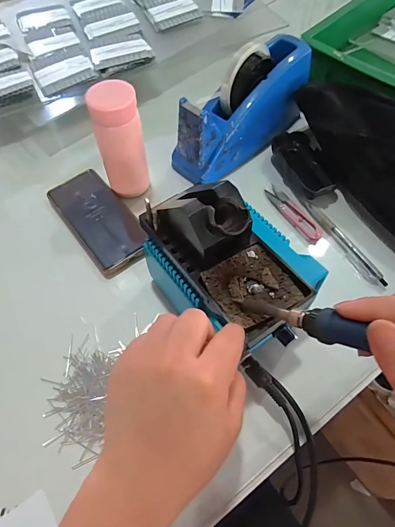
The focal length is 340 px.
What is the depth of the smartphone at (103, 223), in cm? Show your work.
Opposite edges: (69, 179), (131, 262)
Real size parallel to the image plane ≈ 13.7 cm
Size in pixels = √((131 − 69)² + (262 − 179)²) = 104 px
Depth = focal length × real size / size in pixels = 340 × 13.7 / 104 = 44.8 cm
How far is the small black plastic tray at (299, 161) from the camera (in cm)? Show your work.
Opposite edges: (282, 134), (318, 199)
Real size parallel to the image plane ≈ 10.2 cm
Size in pixels = √((318 − 282)² + (199 − 134)²) = 74 px
Depth = focal length × real size / size in pixels = 340 × 10.2 / 74 = 46.9 cm
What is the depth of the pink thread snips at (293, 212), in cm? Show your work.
Opposite edges: (265, 189), (317, 243)
Real size parallel to the image plane ≈ 9.7 cm
Size in pixels = √((317 − 265)² + (243 − 189)²) = 75 px
Depth = focal length × real size / size in pixels = 340 × 9.7 / 75 = 44.0 cm
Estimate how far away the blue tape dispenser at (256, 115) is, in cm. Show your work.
Opposite edges: (171, 158), (310, 66)
Real size parallel to the image plane ≈ 22.1 cm
Size in pixels = √((310 − 171)² + (158 − 66)²) = 167 px
Depth = focal length × real size / size in pixels = 340 × 22.1 / 167 = 45.0 cm
